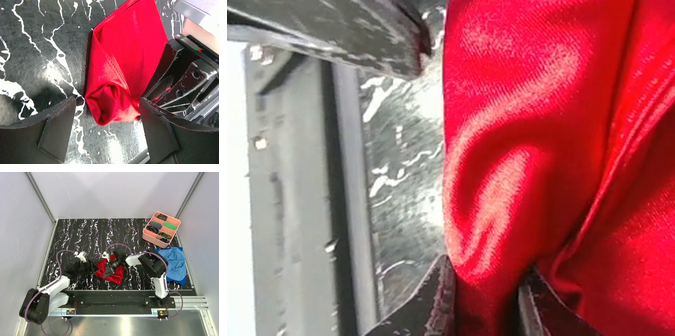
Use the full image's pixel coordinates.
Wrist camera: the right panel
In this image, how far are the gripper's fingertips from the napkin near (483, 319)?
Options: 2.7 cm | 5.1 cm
2.7 cm
